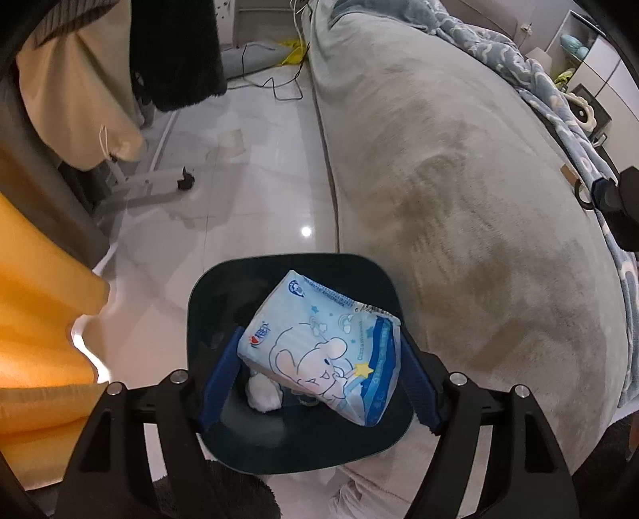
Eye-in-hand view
The point at (277, 152) — depth? Answer: 69.5 centimetres
For this image, determine the depth of the point at (264, 198). Answer: 61.6 centimetres
I'd like to know the distance between the point at (290, 112) and the point at (205, 267). Answer: 64.7 centimetres
Report the depth value at the point at (212, 128). Answer: 69.9 centimetres
Report the depth value at the point at (205, 267). Answer: 51.4 centimetres
How far do you reckon the point at (277, 152) is from the point at (454, 418)? Answer: 76.2 centimetres
How long would a straight line from the point at (212, 128) to the point at (510, 330) be? Answer: 91.0 centimetres
distance from camera to the point at (454, 418)? Answer: 5.3 centimetres
